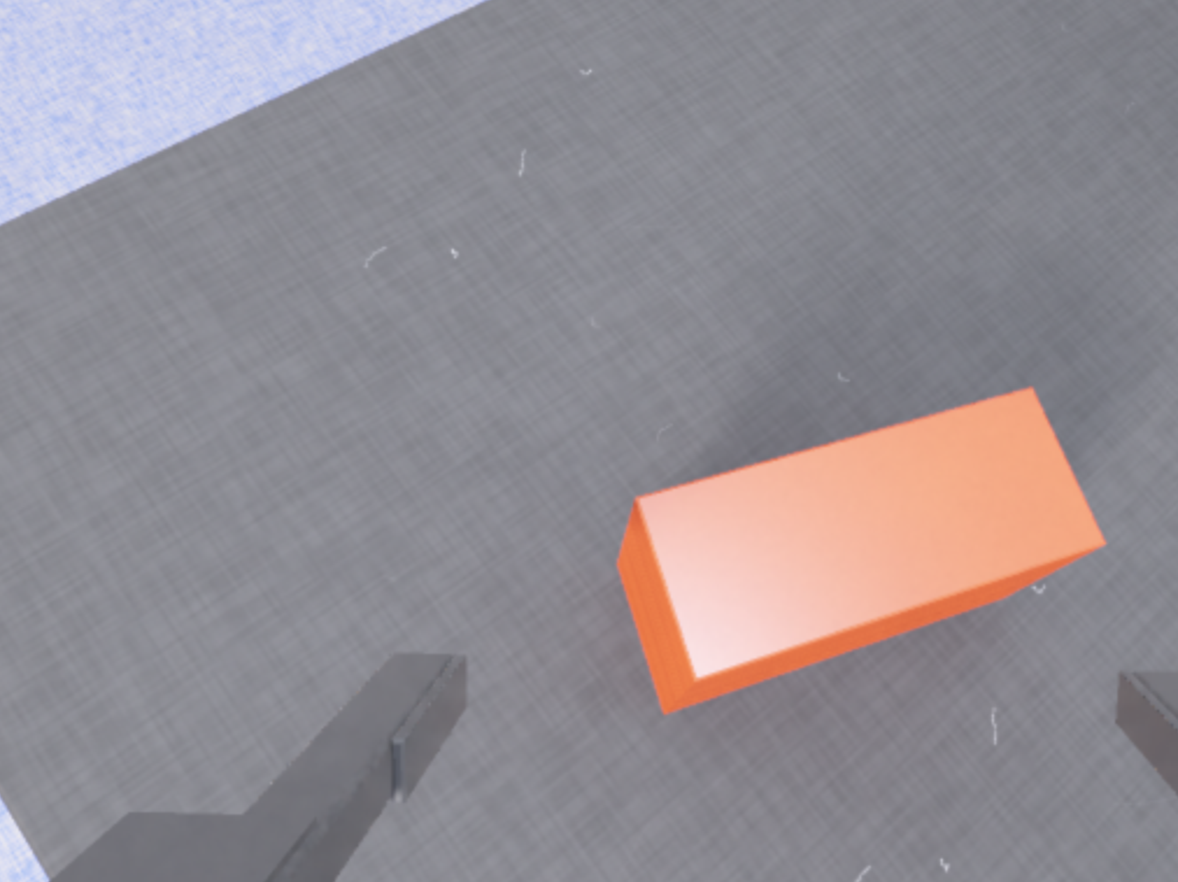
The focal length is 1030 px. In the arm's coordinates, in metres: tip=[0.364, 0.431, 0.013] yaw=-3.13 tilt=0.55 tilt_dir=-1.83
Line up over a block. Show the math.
Block: at (848, 545)
Going straight down, the gripper lands at: (712, 736)
Gap right in the picture: about 0.019 m
Gap up in the picture: about 0.034 m
Picture right, in the arm's axes = (cos(yaw), sin(yaw)) = (cos(-3.13), sin(-3.13)) = (-1.000, -0.012)
Picture up, in the arm's axes = (-sin(yaw), cos(yaw)) = (0.012, -1.000)
Move = gap right * picture right + gap up * picture up = 0.019 * (-1.000, -0.012) + 0.034 * (0.012, -1.000) = (-0.019, -0.034) m
New position = tip + move = (0.364, 0.431) + (-0.019, -0.034) = (0.345, 0.397) m
Length of the move = sqrt((-0.019)^2 + (-0.034)^2) = 0.039 m
Lined up before the move (within 0.02 m)? 0.039 >= 0.02, so no
